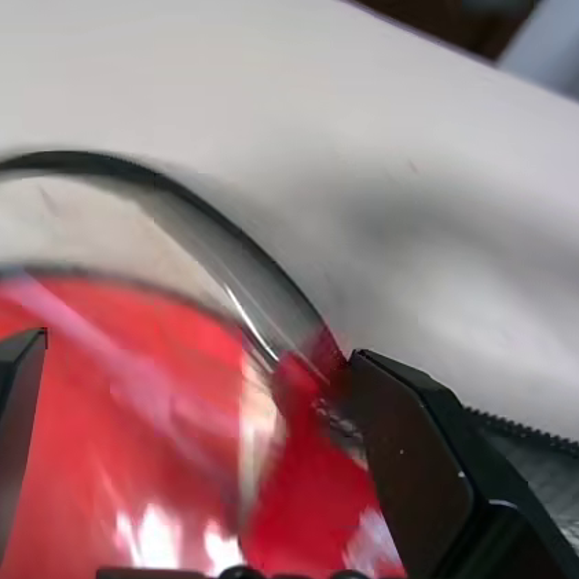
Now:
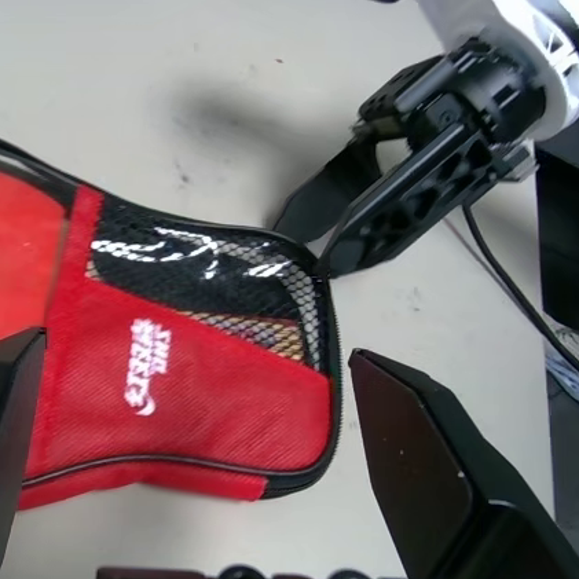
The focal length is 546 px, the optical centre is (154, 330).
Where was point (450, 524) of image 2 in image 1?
on the gripper
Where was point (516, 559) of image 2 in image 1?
on the gripper
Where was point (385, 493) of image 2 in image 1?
on the gripper
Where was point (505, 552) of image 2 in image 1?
on the gripper
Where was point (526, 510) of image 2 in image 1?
on the gripper
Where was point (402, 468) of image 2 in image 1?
on the gripper
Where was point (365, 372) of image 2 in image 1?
on the gripper
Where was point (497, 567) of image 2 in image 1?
on the gripper
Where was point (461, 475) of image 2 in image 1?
on the gripper
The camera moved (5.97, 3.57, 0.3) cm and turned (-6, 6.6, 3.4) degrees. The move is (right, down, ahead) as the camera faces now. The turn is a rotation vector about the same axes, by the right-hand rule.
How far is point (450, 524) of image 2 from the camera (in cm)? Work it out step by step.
In image 1: it moves with the camera, so can't triangulate
Depth by eye ≈ 8.5 cm
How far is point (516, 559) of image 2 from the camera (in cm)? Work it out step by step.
In image 1: it moves with the camera, so can't triangulate
Depth by eye ≈ 7.7 cm
